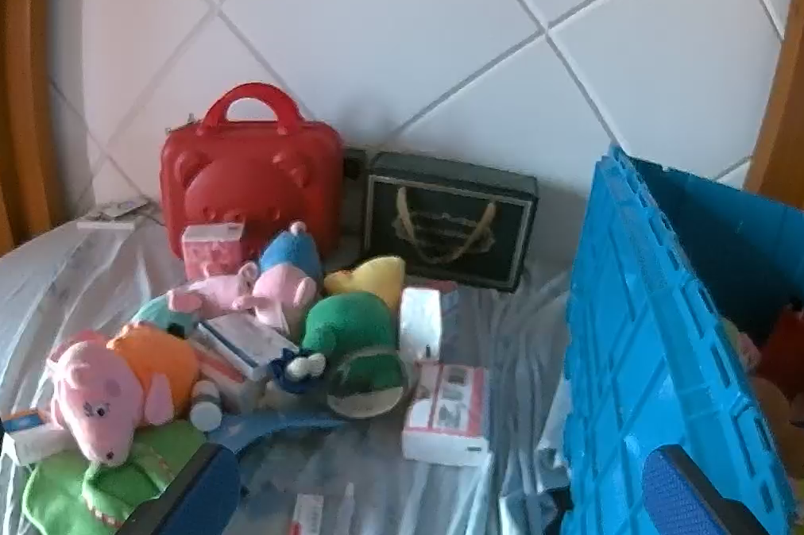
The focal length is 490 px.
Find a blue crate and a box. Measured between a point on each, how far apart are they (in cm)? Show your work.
Blue crate: at (678, 252), depth ≈ 30.8 cm
Box: at (458, 223), depth ≈ 76.7 cm
Difference across the image ≈ 16.4 cm
Depth difference = 76.7 − 30.8 = 45.9 cm
Straight-line distance = √(difference across the image² + depth difference²) = √(16.4² + 45.9²) = 48.7 cm
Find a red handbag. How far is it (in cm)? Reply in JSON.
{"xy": [268, 176], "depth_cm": 67.9}
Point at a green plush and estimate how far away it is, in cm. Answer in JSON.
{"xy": [64, 495], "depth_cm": 31.8}
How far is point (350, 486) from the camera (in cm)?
46.9
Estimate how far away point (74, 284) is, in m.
0.666
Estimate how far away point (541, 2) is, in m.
0.701
